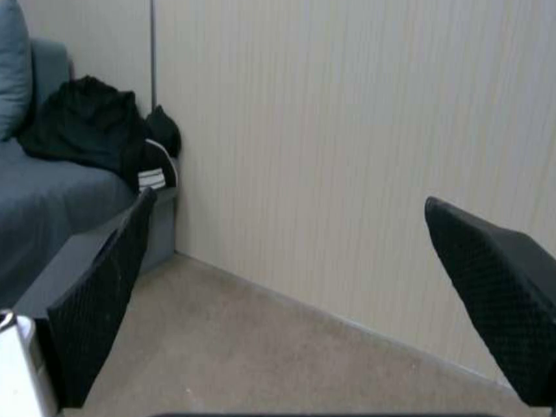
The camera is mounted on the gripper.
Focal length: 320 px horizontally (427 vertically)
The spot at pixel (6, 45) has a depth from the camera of 106.6 cm.
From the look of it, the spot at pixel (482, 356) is 79.1 cm from the camera.
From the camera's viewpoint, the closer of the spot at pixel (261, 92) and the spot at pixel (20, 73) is the spot at pixel (261, 92).
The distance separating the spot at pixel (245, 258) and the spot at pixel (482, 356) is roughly 68.4 cm.
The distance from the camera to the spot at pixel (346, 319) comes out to 93.4 cm.
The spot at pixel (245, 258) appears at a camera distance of 106.1 cm.
